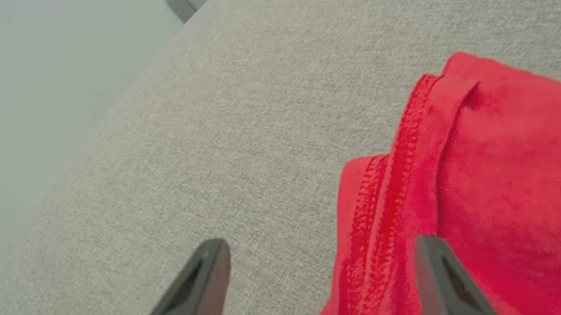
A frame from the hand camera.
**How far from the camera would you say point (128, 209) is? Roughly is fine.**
Approximately 0.31 m

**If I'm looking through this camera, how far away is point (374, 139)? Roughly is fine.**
Approximately 0.22 m

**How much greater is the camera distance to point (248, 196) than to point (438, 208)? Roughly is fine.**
Approximately 0.12 m

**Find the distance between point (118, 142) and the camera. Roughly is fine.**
Approximately 0.39 m

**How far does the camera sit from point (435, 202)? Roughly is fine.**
Approximately 0.13 m

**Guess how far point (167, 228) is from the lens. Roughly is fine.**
Approximately 0.27 m

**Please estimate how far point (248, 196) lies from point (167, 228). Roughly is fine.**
Approximately 0.06 m

